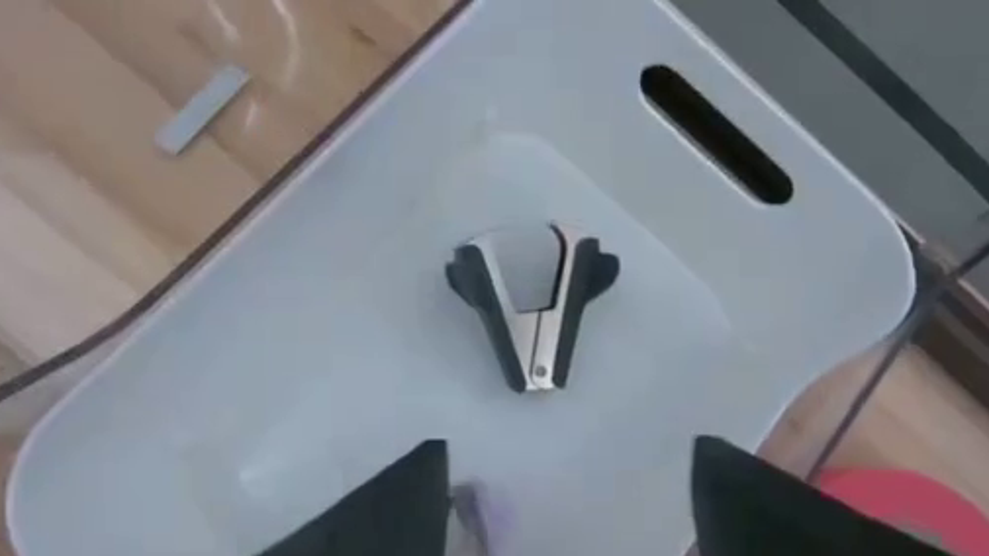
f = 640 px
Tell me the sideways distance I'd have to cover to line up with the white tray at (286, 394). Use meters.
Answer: left: 0.084
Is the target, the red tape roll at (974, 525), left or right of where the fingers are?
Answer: right
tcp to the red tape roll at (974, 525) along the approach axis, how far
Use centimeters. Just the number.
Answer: 9.1
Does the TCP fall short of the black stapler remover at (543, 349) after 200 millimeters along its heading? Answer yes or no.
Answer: No.
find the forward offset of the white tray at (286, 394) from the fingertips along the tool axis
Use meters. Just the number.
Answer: 0.093
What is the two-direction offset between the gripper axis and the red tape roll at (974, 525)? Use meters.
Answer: right: 0.151 and down: 0.077
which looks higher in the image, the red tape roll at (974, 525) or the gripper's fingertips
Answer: The gripper's fingertips.
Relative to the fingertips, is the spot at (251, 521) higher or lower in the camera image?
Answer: Lower.
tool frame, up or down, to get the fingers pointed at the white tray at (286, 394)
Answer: down
